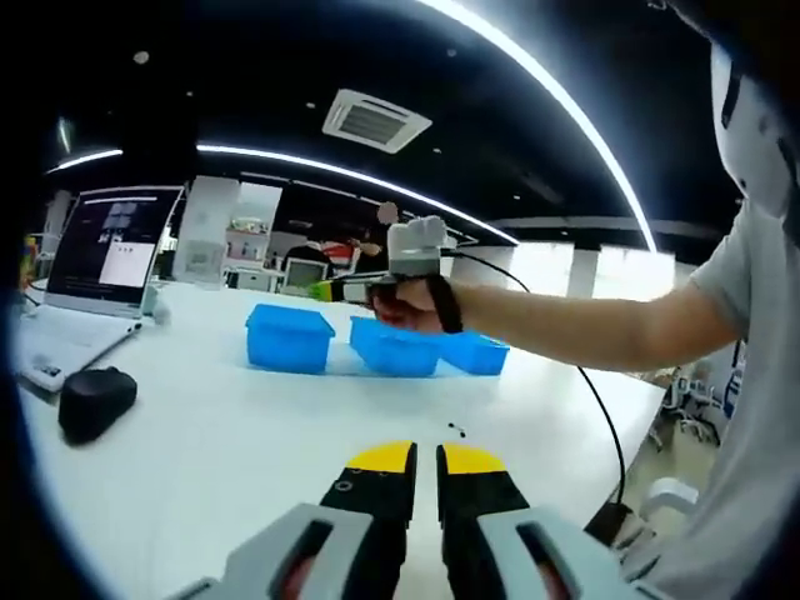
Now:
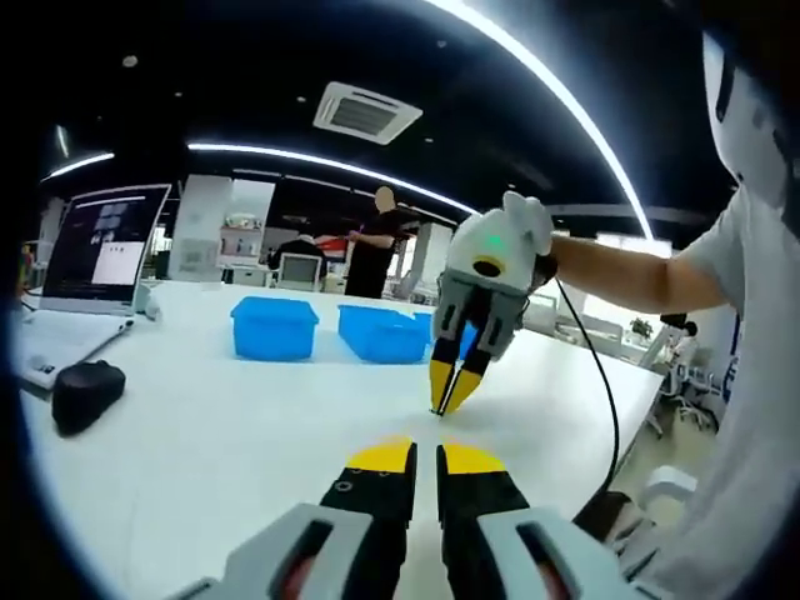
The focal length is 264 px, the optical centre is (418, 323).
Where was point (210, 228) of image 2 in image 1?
[216, 230]
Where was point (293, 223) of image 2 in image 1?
[297, 227]
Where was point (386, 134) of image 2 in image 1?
[395, 143]
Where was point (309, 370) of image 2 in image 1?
[322, 382]
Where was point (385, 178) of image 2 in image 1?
[392, 186]
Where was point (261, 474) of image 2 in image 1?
[286, 486]
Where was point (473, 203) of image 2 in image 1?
[478, 214]
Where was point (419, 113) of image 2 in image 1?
[428, 123]
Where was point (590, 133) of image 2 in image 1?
[596, 146]
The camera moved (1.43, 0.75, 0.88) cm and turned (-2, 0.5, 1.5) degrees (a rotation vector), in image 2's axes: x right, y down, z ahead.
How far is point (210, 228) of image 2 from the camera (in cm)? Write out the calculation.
Same point in image 1: (216, 230)
Lens distortion: too large to triangulate
Depth ≈ 337.6 cm
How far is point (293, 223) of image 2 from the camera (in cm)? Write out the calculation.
Same point in image 1: (297, 227)
Lens distortion: too large to triangulate
Depth ≈ 449.1 cm
